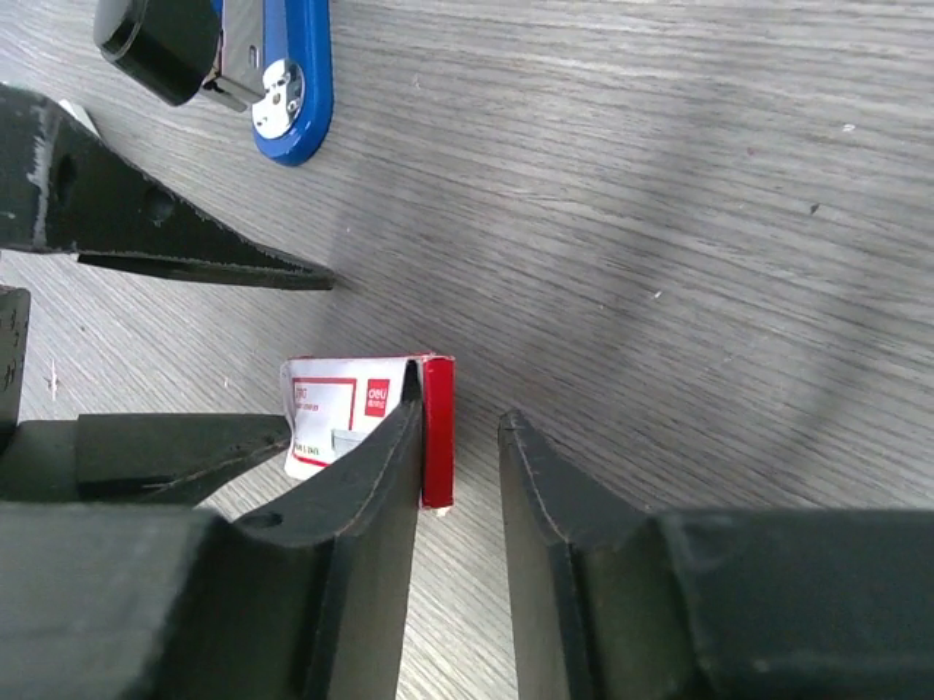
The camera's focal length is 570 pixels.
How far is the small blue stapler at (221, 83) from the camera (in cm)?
18.0
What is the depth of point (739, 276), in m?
0.123
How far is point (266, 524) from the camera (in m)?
0.074
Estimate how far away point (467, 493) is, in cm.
16.0
